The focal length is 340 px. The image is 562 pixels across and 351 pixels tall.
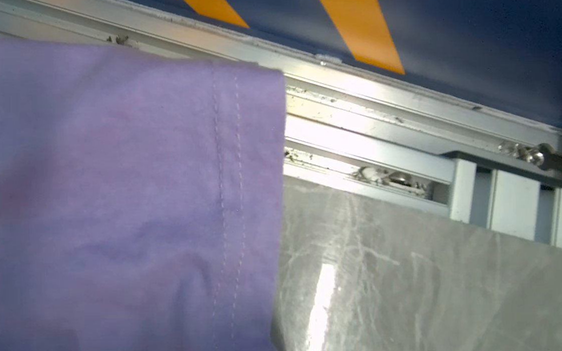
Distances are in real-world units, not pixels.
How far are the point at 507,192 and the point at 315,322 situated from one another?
4.16 inches

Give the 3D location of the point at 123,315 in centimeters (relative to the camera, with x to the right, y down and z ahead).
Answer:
(-4.8, 4.0, 9.4)

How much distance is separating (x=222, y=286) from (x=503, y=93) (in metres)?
0.17

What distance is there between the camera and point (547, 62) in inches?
6.64

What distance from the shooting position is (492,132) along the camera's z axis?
213mm

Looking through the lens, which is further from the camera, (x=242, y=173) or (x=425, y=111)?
(x=425, y=111)

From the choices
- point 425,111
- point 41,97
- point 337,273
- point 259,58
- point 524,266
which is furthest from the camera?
point 425,111

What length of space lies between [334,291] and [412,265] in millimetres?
30

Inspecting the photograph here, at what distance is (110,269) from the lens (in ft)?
0.31

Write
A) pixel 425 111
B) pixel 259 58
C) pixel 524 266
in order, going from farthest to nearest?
pixel 425 111
pixel 259 58
pixel 524 266

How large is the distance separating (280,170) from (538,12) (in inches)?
4.15

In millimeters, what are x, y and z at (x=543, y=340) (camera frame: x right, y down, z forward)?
(89, 54, 143)

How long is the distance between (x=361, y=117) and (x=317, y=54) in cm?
3.9

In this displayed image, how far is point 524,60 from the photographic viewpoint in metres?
0.17

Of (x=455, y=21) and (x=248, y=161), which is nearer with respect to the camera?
(x=248, y=161)

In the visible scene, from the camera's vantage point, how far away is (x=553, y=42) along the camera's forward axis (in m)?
0.16

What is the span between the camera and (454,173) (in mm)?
164

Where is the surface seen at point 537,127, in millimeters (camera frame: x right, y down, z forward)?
(134, -24, 221)

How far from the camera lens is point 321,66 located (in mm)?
185

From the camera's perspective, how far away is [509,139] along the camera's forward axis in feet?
0.71

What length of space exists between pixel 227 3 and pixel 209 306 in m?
0.12

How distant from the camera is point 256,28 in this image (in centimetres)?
16.9
